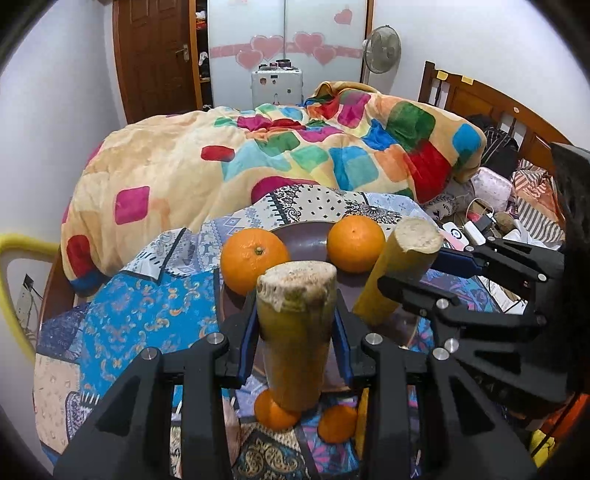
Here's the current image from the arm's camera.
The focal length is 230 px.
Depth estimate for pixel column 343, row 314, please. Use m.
Around 0.095 m.
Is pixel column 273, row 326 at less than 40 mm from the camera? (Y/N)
N.
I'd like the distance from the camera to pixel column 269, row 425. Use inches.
About 4.8 in from the camera.
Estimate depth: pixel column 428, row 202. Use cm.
Somewhere near 54.7 cm.
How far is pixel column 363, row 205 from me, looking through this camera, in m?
Approximately 0.355 m.
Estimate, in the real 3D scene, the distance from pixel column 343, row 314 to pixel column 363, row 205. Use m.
Just about 0.288 m.
